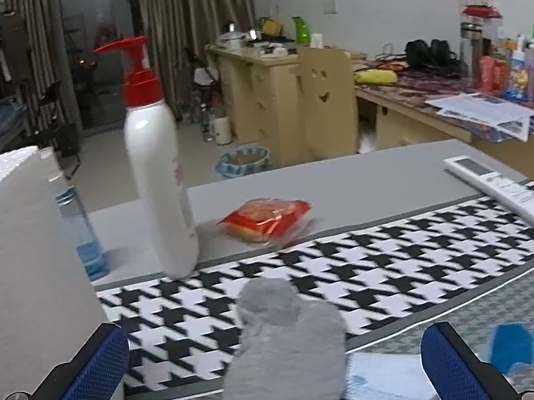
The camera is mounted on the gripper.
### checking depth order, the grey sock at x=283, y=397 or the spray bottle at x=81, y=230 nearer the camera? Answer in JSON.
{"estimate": "grey sock"}

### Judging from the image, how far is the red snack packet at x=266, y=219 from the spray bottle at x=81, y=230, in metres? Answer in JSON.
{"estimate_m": 0.171}

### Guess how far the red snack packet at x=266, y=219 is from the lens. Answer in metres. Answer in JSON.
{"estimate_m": 0.326}

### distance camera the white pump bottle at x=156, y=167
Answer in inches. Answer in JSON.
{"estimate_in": 9.6}

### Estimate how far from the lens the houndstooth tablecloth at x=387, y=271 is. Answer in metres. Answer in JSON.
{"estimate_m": 0.285}

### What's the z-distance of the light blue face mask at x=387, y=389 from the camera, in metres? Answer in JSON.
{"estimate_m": 0.179}

